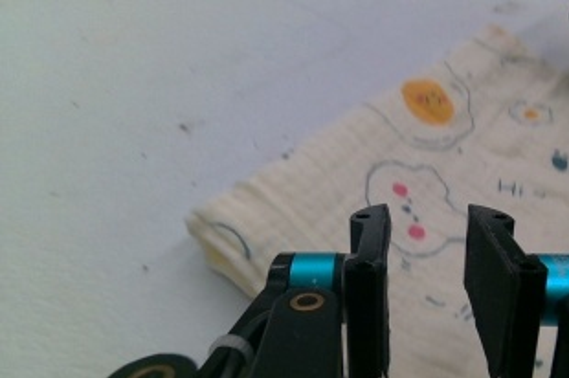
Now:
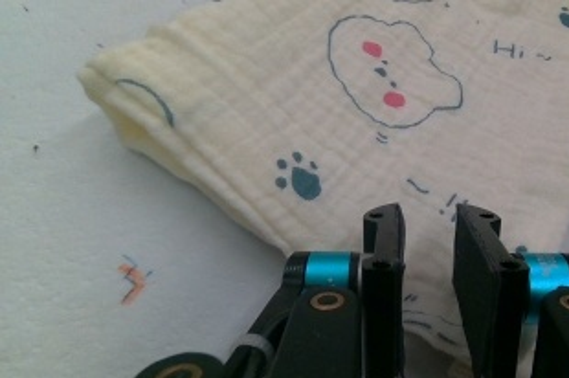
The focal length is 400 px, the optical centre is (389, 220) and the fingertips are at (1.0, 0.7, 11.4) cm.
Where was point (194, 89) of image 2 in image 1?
[265, 230]
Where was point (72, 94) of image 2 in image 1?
[173, 224]
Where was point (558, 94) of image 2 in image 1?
[550, 227]
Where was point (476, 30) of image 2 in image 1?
[483, 171]
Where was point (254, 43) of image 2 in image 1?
[310, 191]
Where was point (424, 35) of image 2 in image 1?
[442, 177]
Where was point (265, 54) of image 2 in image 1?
[317, 199]
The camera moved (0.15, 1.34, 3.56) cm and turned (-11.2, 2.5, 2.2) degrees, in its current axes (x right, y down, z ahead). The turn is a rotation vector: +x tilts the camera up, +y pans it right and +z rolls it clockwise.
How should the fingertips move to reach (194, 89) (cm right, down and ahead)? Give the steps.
Match in image 1: (265, 230)
Lens distortion: small
Without the rotation = (265, 230) rotated by (11.2, -2.5, -2.2) degrees = (243, 156)
Shift in y = 156 − 89 = 67 px
Pixels from centre = 156 − 220 = -64 px
Depth = (focal length × move down − pixels from centre × move ahead) ÷ shift = (400 × 1.34 − (-64) × 3.56) ÷ 67 = (536 − (-227.84)) ÷ 67 = 763.84 ÷ 67 = 11.4 cm
Right of the camera = (x − centre x) × depth ÷ focal length = (194 − 389) × 11.4 ÷ 400 = -5.6 cm
Down from the camera = (y − centre y) × depth ÷ focal length = (89 − 220) × 11.4 ÷ 400 = -3.7 cm
Offset = (right, down, depth) − fingertips = (-5.6, -3.7, 11.4) − (1.0, 0.7, 11.4) = (-6.6, -4.4, 0.0) cm
Between the fingers? no
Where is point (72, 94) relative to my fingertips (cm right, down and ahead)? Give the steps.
Match in image 1: (173, 224)
Lens distortion: small
Without the rotation = (173, 224) rotated by (11.2, -2.5, -2.2) degrees = (145, 153)
Shift in x = 145 − 72 = 73 px
Pixels from centre = 145 − 389 = -244 px
Depth = (focal length × move right − pixels from centre × move ahead) ÷ shift = (400 × 0.15 − (-244) × 3.56) ÷ 73 = (60 − (-868.64)) ÷ 73 = 928.64 ÷ 73 = 12.7 cm
Right of the camera ≈ -10.2 cm
Down from the camera ≈ -4.1 cm
Offset = (right, down, depth) − fingertips = (-10.2, -4.1, 12.7) − (1.0, 0.7, 11.4) = (-11.2, -4.8, 1.3) cm
Between the fingers? no
